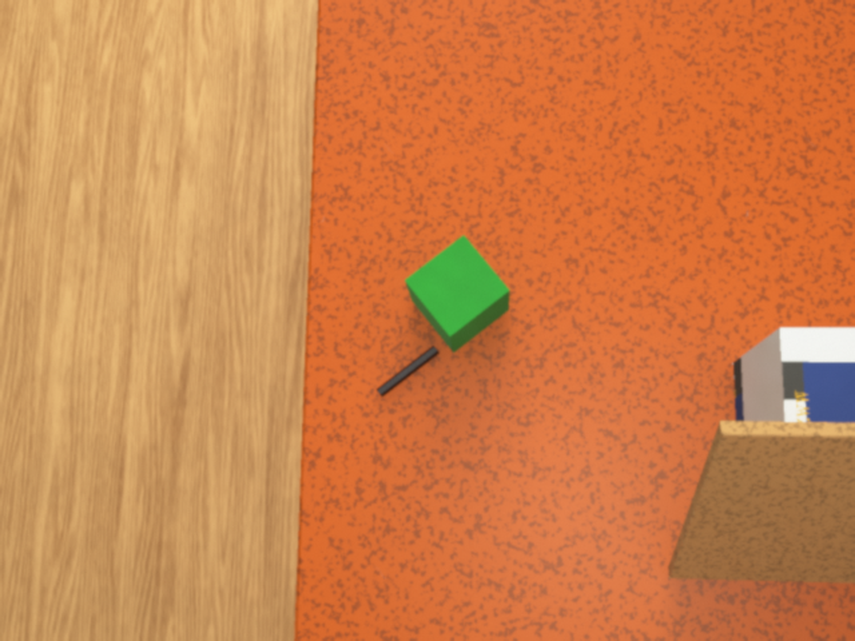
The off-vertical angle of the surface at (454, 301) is 90 degrees.
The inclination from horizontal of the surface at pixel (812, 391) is 0 degrees.
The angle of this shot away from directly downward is 13 degrees.
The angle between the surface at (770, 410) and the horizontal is 90 degrees.
